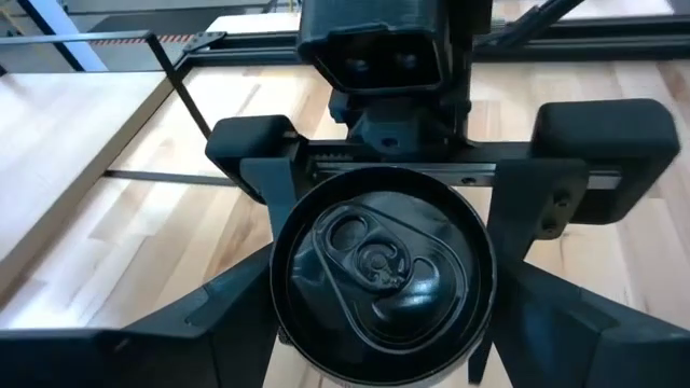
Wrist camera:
[request] Estimate the extra distance from the camera to pixel column 560, row 163 compared with the can seen at column 380, row 268. Measure in cm. Answer in JSON.
[reply] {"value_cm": 2.8}
[request] Compare the depth of pixel column 370, row 204 and pixel column 298, row 95. Which is farther? Answer in JSON.
[reply] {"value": "pixel column 298, row 95"}
[request] Is pixel column 288, row 337 less than 21 centimeters out from the lens? Answer in JSON.
[reply] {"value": true}
[request] How far away does pixel column 368, row 289 sit from the point where this was shot (cm)? Answer in JSON.
[reply] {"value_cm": 8.6}
[request] What is the depth value of pixel column 405, row 262 (cm)? Answer in JSON.
[reply] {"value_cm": 8.8}
[request] Estimate the distance from the camera to pixel column 430, row 195. Measure in cm. Answer in JSON.
[reply] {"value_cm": 9.7}
